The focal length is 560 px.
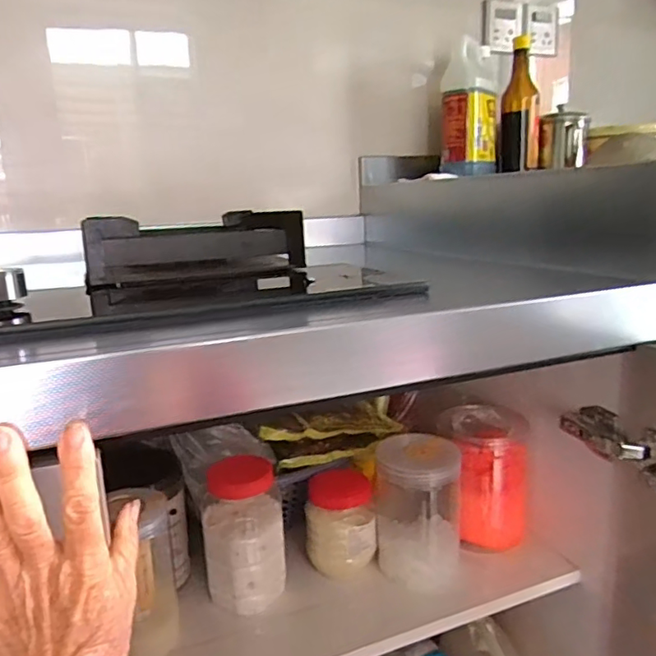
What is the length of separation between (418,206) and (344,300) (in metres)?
0.364

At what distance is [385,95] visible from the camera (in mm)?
955

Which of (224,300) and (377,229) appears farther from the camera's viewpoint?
(377,229)

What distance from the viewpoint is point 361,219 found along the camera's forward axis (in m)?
0.974

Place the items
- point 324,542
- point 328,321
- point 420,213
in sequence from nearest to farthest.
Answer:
1. point 328,321
2. point 324,542
3. point 420,213

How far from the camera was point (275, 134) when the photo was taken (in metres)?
0.940

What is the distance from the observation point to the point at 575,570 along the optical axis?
0.643 meters

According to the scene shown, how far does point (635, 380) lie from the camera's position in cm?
56.0

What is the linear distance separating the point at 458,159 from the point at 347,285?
0.459 meters

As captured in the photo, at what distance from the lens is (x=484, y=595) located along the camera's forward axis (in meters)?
0.683

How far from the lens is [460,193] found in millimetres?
791

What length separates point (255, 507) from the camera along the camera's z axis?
2.010ft

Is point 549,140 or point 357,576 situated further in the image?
point 549,140

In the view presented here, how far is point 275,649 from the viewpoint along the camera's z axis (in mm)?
624

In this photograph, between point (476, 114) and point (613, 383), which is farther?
point (476, 114)

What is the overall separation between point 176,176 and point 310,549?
2.064ft

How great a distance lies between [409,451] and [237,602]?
0.246 meters

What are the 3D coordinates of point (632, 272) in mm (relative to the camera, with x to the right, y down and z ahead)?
(288, -52, 527)

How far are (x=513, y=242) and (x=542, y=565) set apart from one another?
39.7 cm

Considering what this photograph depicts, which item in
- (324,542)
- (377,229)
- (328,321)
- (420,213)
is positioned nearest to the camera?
(328,321)

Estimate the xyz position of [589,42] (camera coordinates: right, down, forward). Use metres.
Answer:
(0.577, -0.630, 1.231)

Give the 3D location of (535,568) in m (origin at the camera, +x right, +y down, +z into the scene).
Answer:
(0.247, 0.287, 0.665)

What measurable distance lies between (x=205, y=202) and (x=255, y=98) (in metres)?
0.191
